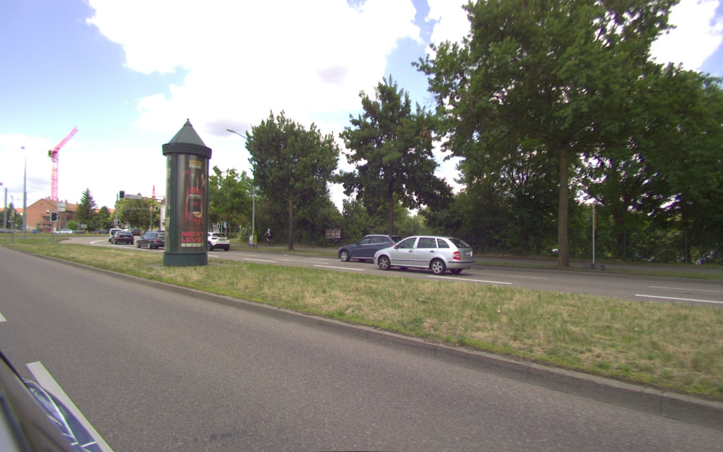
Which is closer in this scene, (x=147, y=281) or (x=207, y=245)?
(x=147, y=281)

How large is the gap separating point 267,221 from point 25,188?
2534cm

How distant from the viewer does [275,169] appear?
2879 centimetres

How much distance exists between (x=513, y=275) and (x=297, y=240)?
1017 inches

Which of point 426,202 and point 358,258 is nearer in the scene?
point 358,258

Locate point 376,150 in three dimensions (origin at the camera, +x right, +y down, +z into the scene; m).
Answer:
(1.16, -4.02, 21.11)

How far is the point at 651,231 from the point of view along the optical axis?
20.6m

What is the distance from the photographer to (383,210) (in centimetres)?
3255

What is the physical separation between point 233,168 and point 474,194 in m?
23.7

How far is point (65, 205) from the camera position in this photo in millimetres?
50988

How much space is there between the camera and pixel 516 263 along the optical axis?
2005 centimetres

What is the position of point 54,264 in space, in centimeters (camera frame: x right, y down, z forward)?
(-1333, 171, 1660)

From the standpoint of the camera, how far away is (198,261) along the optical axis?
13678 mm

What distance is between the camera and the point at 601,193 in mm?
24839

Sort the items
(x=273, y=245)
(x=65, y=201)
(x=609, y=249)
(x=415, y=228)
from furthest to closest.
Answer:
(x=65, y=201), (x=273, y=245), (x=415, y=228), (x=609, y=249)

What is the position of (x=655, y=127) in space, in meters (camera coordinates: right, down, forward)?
(11.82, -3.72, 14.81)

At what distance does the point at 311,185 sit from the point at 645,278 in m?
20.5

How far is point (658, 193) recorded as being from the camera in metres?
22.5

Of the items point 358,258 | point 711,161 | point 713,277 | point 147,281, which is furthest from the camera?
point 358,258

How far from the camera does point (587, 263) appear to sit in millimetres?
20039

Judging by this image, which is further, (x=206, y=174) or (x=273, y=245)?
(x=273, y=245)

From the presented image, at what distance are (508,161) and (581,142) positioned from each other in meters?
4.12

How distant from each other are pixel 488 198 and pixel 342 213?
1336cm
